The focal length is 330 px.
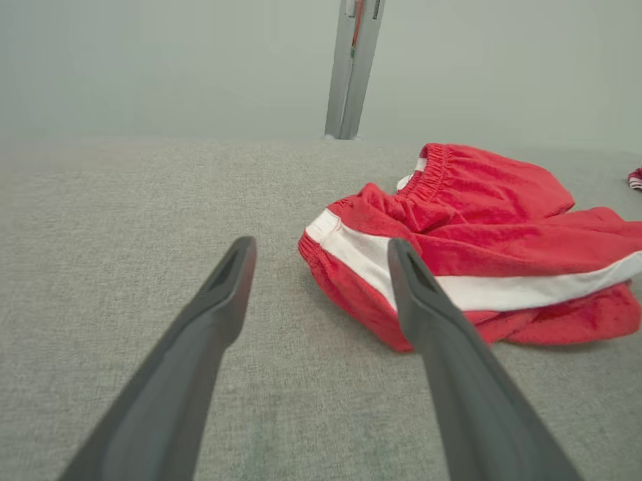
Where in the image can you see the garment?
(485, 241)

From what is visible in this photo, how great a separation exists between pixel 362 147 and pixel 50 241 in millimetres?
314

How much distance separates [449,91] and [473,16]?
0.138 m

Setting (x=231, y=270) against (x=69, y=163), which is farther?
(x=69, y=163)

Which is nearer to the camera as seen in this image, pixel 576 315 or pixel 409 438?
pixel 409 438

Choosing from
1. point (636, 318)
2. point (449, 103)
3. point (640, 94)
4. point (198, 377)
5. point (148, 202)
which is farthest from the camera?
point (640, 94)

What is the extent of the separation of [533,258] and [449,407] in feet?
0.510

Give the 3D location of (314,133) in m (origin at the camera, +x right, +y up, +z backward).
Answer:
(-0.014, 0.232, -0.698)

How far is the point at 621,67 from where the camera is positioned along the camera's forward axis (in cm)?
71.3

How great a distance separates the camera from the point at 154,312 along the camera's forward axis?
188mm

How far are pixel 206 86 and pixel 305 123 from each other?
0.205 m

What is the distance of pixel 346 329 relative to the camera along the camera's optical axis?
0.196m

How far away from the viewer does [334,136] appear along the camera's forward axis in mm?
712

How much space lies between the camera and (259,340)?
0.604 feet

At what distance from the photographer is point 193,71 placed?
1.880ft

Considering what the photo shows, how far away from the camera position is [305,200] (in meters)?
0.283

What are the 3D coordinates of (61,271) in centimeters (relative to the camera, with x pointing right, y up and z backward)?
(-16.6, -2.0, -20.1)

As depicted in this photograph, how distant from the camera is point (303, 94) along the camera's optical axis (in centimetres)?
63.7
